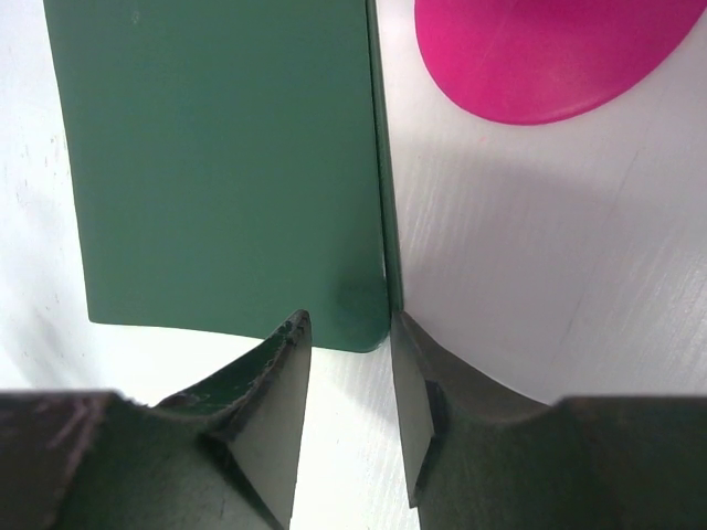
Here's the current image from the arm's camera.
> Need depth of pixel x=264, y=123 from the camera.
16.8 centimetres.
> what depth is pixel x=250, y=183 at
17.9 centimetres.
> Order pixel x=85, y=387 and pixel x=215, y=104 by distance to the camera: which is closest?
Pixel x=215, y=104.
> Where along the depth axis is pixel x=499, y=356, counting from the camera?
13.0 centimetres.
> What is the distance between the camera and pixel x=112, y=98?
22.8 centimetres.
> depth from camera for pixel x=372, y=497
17.1 centimetres.
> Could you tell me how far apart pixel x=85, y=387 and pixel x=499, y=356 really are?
32.8 centimetres.
